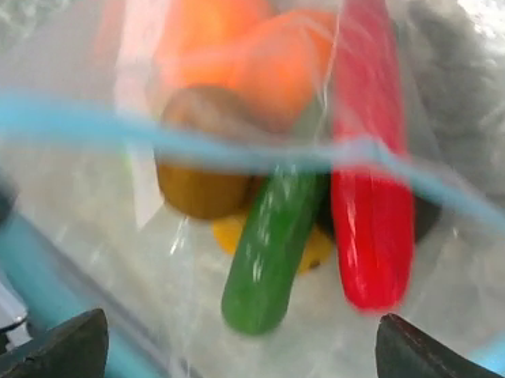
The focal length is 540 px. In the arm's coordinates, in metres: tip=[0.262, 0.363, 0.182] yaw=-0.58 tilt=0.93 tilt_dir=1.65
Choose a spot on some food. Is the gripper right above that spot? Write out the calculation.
Food: at (214, 112)
Spot straight below the gripper: (369, 279)
Gap right in the image ≈ -0.084 m
Gap up in the image ≈ 0.067 m
Image right, in the arm's axes = (cos(yaw), sin(yaw)) = (cos(-0.58), sin(-0.58)) = (0.836, -0.548)
Image up, in the arm's axes = (-sin(yaw), cos(yaw)) = (0.548, 0.836)
Move = gap right * image right + gap up * image up = -0.084 * (0.836, -0.548) + 0.067 * (0.548, 0.836) = (-0.034, 0.102) m
Target = tip + move = (0.262, 0.363) + (-0.034, 0.102) = (0.228, 0.465) m
Length of the move = sqrt((-0.034)^2 + 0.102^2) = 0.108 m
Lined up (within 0.02 m)? 0.108 >= 0.02, so no
